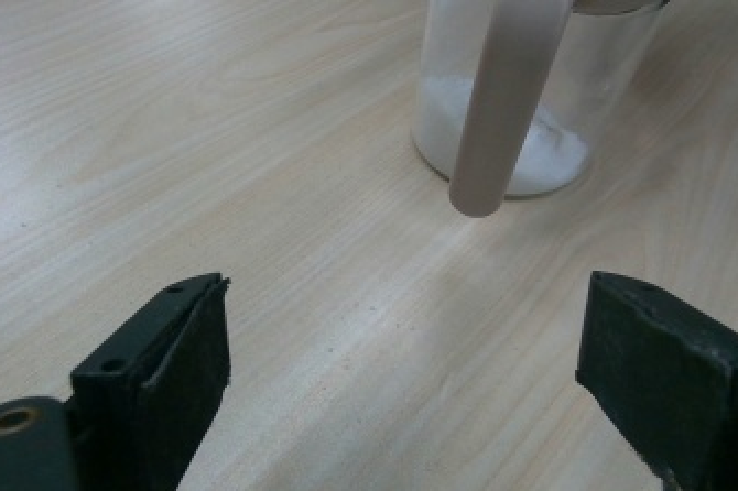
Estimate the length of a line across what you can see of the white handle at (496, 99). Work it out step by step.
True span ~ 1.8 cm
Endpoints: (472, 91), (535, 113)
Span in the image = sqrt((535 - 472)**2 + (113 - 91)**2) = 67 px
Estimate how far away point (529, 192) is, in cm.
19.2
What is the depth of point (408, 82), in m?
0.246
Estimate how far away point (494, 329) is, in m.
0.159
